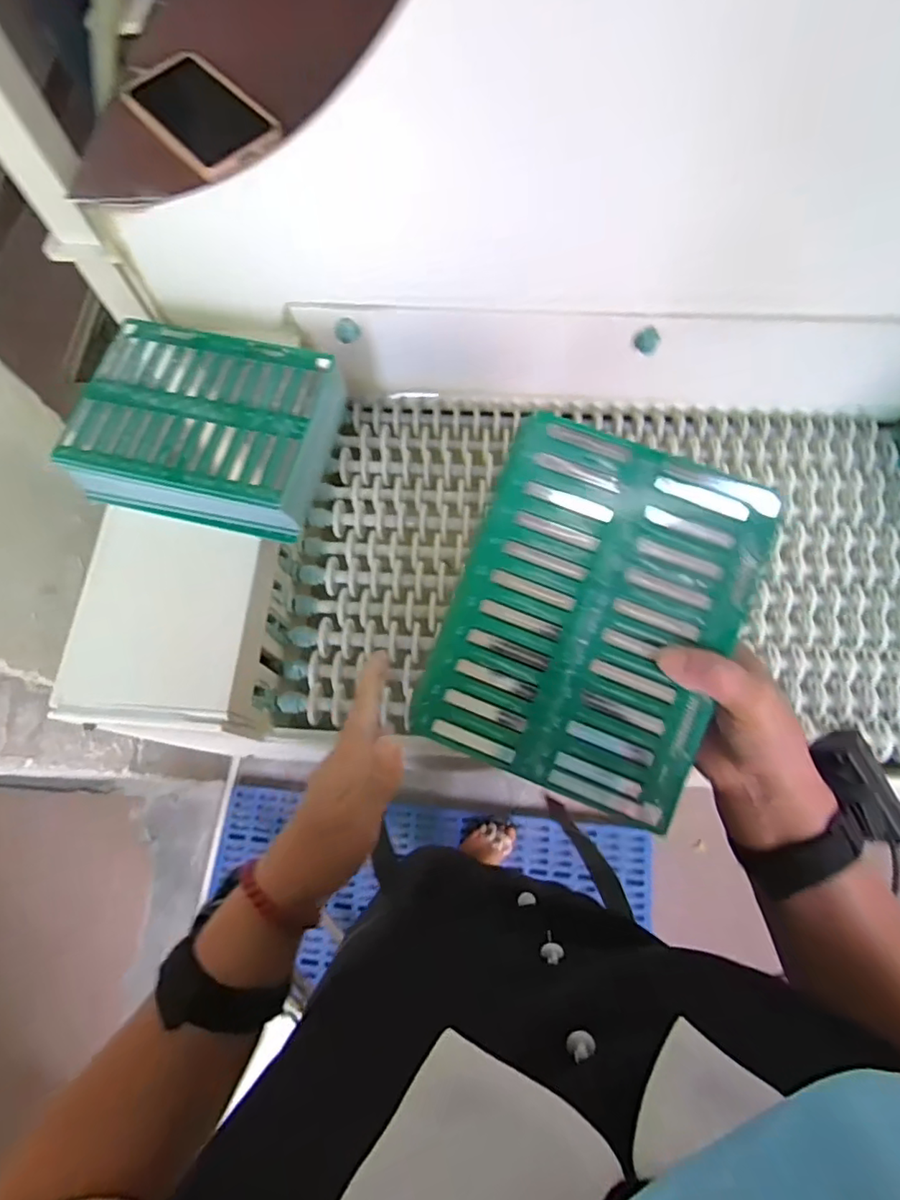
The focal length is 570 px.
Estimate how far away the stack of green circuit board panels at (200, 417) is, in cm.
52.4
